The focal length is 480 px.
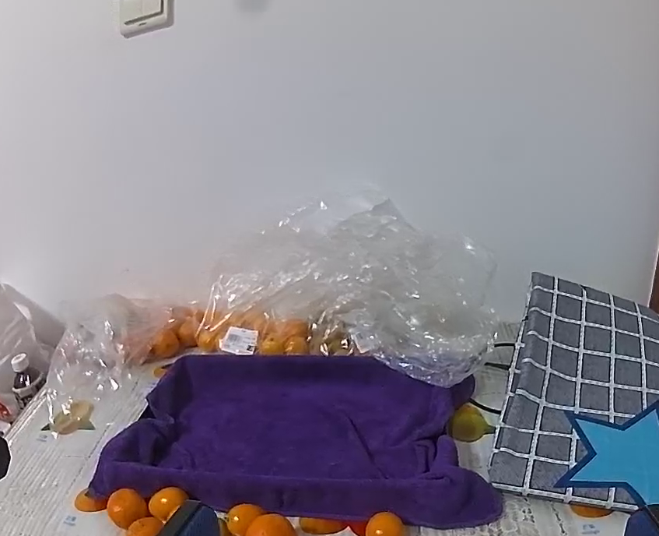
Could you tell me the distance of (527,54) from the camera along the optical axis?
0.587 m

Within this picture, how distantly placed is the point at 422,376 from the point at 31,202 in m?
0.744

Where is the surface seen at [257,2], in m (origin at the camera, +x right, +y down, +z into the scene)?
(-0.118, -0.385, 0.613)

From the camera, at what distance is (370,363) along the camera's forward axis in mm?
550

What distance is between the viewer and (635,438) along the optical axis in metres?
0.382

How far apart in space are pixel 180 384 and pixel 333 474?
238 mm

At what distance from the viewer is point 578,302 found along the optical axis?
0.551 m

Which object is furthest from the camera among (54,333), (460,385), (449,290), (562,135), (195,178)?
(54,333)

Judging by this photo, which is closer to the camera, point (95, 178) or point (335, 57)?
point (335, 57)

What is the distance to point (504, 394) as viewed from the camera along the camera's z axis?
517mm

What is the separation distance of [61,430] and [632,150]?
87.5cm

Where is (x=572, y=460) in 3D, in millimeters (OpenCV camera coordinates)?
(223, 174, 375)

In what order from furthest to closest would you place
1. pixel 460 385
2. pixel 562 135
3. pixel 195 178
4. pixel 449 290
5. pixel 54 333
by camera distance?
pixel 54 333 → pixel 195 178 → pixel 562 135 → pixel 449 290 → pixel 460 385

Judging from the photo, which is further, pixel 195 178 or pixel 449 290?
pixel 195 178

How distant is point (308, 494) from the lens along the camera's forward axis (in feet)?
1.236

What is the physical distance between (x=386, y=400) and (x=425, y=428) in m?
0.084

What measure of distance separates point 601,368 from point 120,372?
1.993 feet

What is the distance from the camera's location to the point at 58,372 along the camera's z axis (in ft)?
1.854

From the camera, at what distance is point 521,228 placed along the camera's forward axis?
0.670 m

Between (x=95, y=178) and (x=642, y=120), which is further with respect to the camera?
(x=95, y=178)

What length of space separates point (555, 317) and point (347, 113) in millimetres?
391

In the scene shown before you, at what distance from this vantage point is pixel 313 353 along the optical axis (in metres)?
0.616

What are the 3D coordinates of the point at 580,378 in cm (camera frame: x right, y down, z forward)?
(27.9, 11.7, 47.1)
